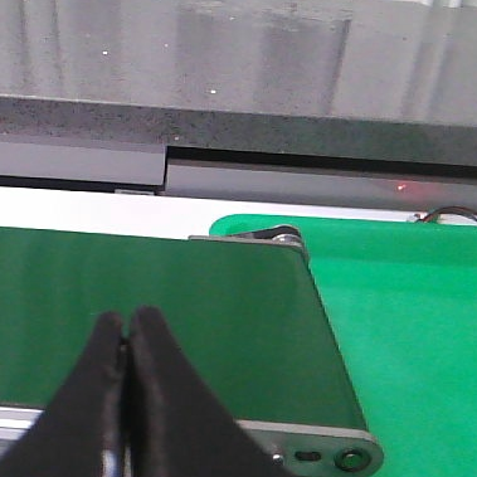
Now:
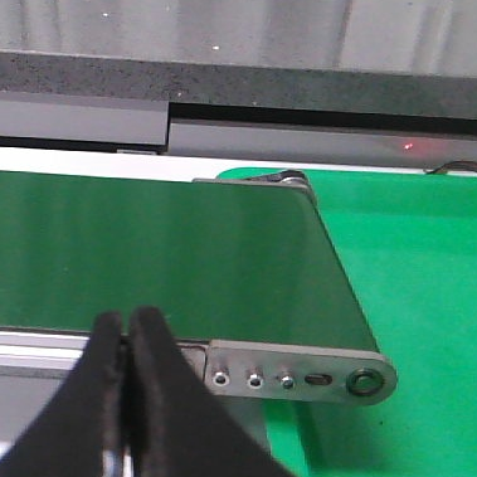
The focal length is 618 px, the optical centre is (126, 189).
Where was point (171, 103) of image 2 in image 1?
[169, 147]
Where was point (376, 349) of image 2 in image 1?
[364, 424]
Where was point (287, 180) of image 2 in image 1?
[280, 237]
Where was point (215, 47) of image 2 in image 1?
[212, 90]
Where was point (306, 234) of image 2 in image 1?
[298, 298]
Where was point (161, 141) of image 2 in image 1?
[159, 181]
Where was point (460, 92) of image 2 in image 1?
[451, 139]
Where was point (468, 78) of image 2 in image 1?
[459, 126]
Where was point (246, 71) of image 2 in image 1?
[241, 116]
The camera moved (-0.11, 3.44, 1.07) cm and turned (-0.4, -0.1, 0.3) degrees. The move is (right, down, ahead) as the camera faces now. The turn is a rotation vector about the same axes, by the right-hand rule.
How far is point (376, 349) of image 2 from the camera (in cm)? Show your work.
Same point in image 1: (364, 424)
Lens distortion: small
With the camera's turn undone = (364, 424) rotated by (0.4, 0.1, -0.3) degrees = (366, 418)
Parallax in y = 418 - 349 = 69 px
Pixels from centre = 418 - 189 = 229 px
Depth = (focal length * move down - pixels from centre * move ahead) / parallax = (618 * 3.44 - 229 * 1.07) / 69 = (2125.92 - 245.03) / 69 = 1880.89 / 69 = 27.3 cm
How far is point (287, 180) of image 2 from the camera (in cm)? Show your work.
Same point in image 1: (280, 237)
Lens distortion: small
With the camera's turn undone = (280, 237) rotated by (0.4, 0.1, -0.3) degrees = (281, 232)
Parallax in y = 232 - 180 = 52 px
Pixels from centre = 232 - 189 = 43 px
Depth = (focal length * move down - pixels from centre * move ahead) / parallax = (618 * 3.44 - 43 * 1.07) / 52 = (2125.92 - 46.01) / 52 = 2079.91 / 52 = 40.0 cm
